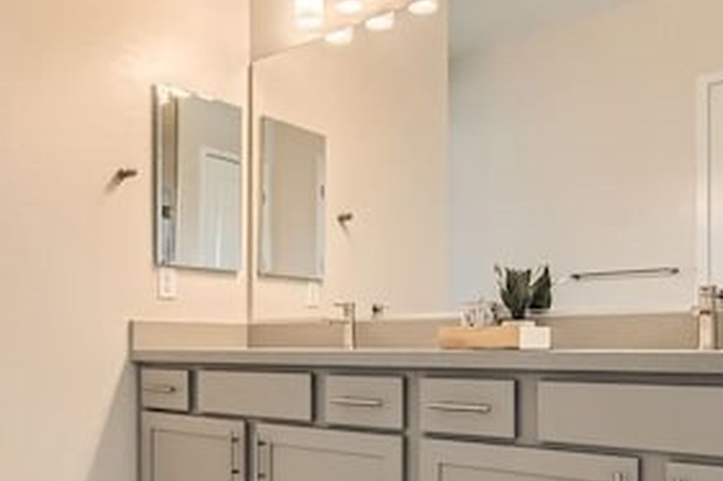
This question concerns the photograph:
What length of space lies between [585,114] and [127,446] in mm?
1717

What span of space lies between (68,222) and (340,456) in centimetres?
112

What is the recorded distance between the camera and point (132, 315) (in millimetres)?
2394

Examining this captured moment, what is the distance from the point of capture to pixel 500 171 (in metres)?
2.26

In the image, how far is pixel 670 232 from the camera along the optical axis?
194 centimetres

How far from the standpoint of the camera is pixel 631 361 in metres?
1.36

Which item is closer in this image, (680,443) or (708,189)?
(680,443)

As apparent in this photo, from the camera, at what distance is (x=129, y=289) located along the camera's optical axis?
7.85ft

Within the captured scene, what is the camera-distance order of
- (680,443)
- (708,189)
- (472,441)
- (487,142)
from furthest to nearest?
(487,142), (708,189), (472,441), (680,443)

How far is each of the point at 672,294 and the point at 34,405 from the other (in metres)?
1.78

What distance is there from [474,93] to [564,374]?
1.14 m

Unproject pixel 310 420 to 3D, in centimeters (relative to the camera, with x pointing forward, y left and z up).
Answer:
(187, 14, -47)

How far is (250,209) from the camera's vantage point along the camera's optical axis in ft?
9.27

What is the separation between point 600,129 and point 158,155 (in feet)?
4.59

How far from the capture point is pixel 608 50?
2.14 metres

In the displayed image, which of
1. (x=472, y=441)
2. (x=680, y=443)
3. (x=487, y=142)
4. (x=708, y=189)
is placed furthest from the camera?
(x=487, y=142)

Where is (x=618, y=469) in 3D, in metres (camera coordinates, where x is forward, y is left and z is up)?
(1.36, -0.48, -0.43)

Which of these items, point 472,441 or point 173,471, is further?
point 173,471

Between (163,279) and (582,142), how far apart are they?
1394mm

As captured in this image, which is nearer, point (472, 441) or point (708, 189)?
point (472, 441)

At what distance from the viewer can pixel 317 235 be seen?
8.77 ft

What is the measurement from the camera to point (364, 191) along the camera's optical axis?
2.59 metres

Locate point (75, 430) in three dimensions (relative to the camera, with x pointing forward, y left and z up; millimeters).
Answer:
(2173, 877, -588)
